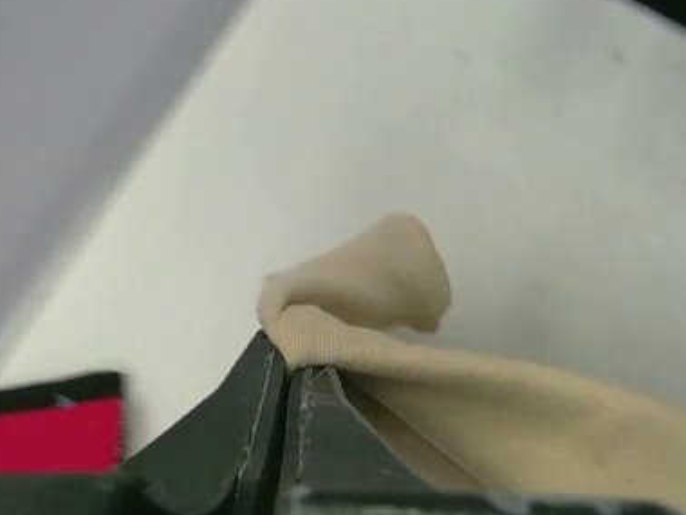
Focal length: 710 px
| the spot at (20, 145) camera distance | 631 mm |
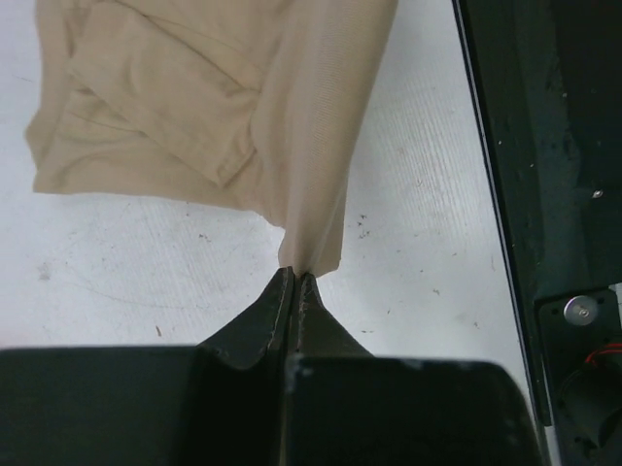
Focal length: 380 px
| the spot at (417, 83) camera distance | 325 mm |
